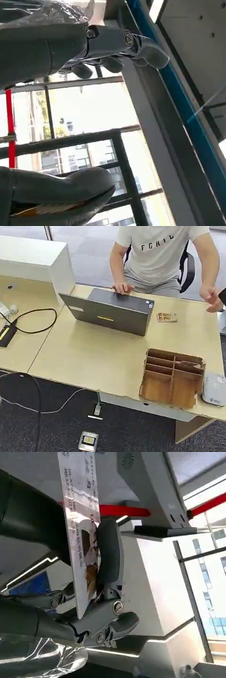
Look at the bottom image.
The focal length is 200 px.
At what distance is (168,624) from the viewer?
10.037 ft

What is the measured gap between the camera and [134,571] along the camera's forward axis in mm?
3197

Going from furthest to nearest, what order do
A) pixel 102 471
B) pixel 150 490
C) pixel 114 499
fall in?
pixel 114 499 → pixel 102 471 → pixel 150 490

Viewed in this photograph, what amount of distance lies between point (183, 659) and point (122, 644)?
111.3 cm

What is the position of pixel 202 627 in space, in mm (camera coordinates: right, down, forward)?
(1562, 1106, 3639)

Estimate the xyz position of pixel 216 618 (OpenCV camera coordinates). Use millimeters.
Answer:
(1798, 934, 3625)

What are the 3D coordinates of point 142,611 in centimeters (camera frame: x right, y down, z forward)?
(44.7, 72.1, 315.3)

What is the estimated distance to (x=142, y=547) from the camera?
3131 mm

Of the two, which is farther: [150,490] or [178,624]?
[178,624]

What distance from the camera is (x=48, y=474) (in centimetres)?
194.2

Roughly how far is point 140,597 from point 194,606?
1.134 metres

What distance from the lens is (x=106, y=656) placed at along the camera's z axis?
391.5cm

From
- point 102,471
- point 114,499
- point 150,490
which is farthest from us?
point 114,499

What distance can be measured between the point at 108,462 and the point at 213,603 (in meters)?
2.925

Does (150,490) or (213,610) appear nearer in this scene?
(150,490)

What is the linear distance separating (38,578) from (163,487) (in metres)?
4.866

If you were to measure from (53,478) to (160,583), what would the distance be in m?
2.115

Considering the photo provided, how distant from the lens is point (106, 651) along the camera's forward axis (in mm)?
3901

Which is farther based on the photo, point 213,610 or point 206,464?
point 213,610

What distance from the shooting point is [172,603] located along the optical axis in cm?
326.7

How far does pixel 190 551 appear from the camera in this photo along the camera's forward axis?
369.3cm

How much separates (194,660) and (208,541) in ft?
6.371

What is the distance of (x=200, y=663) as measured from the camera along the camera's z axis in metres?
3.270
